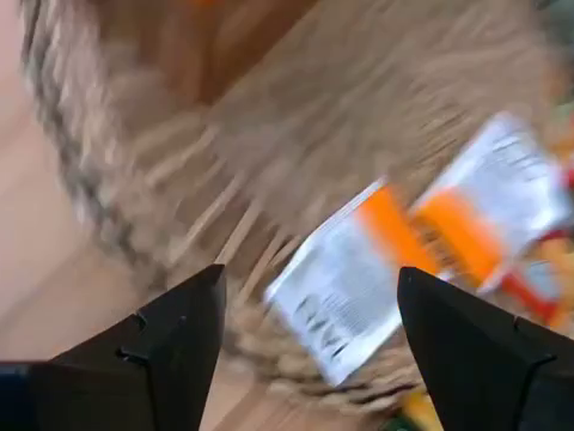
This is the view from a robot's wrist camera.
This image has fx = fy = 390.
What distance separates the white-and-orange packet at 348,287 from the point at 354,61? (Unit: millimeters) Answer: 117 millimeters
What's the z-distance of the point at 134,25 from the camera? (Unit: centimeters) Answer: 17 centimeters
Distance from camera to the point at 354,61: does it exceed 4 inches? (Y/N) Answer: Y
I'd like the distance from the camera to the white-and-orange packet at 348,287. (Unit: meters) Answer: 0.20 meters
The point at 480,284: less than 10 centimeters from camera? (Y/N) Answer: N
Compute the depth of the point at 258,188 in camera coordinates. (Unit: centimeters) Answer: 19 centimeters
